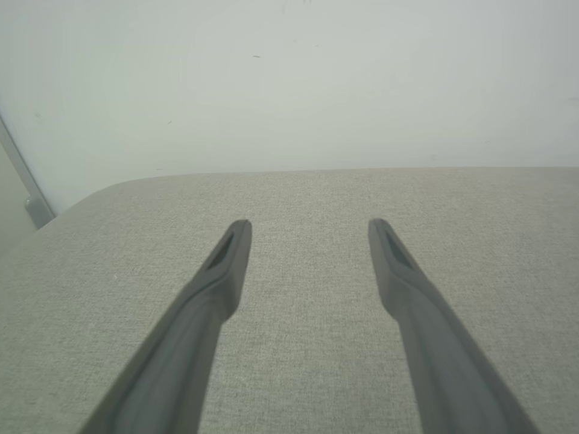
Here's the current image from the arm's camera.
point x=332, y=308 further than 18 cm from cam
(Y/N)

Y

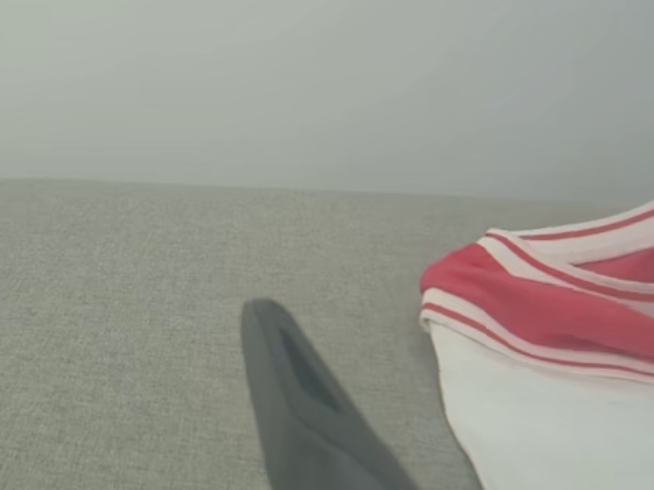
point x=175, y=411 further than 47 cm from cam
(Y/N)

N

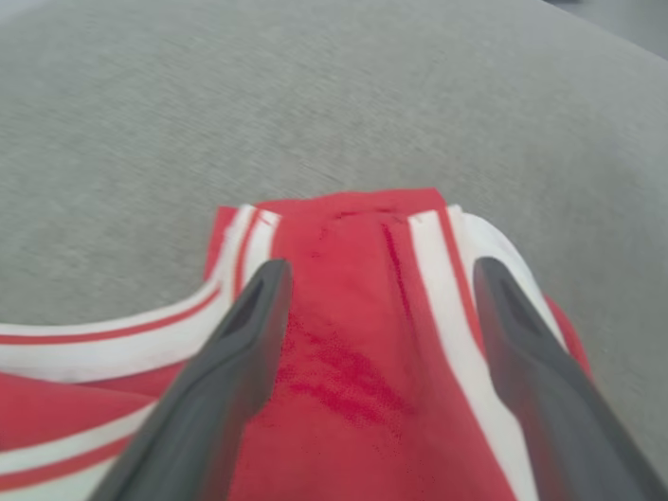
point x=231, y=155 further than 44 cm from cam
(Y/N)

N

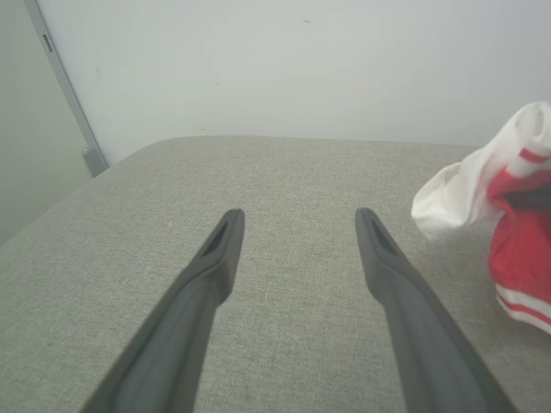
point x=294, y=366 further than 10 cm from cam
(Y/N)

Y

